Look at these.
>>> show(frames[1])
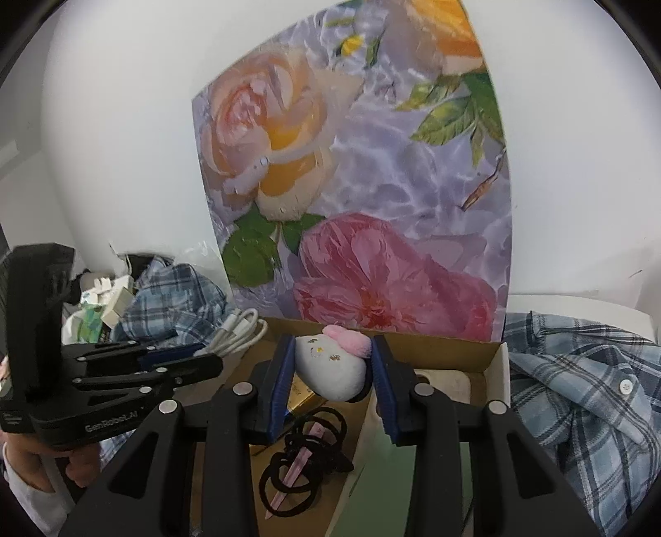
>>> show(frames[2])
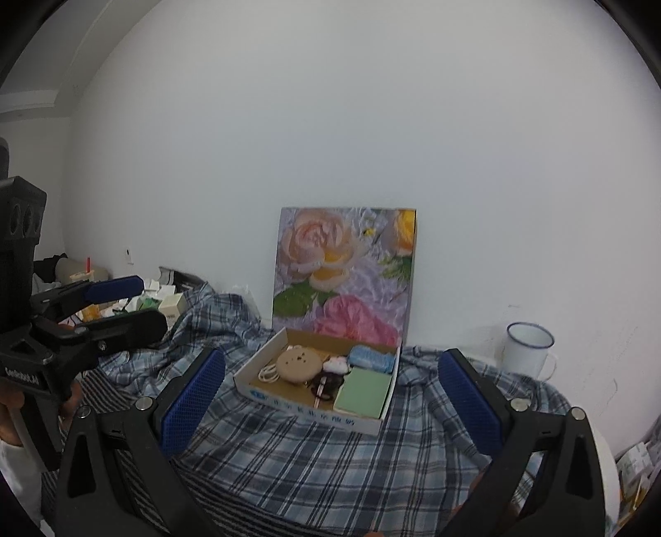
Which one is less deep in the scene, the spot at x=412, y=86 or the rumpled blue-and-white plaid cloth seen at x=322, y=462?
The rumpled blue-and-white plaid cloth seen at x=322, y=462
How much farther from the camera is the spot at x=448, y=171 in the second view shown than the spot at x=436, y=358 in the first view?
26.8 cm
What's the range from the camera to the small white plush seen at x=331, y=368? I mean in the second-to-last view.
10.0 cm
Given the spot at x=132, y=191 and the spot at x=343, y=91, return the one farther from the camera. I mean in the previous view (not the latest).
The spot at x=132, y=191
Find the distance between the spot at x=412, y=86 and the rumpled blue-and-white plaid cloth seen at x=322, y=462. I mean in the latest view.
67.0 cm
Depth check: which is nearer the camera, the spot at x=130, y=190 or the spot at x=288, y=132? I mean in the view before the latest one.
The spot at x=288, y=132
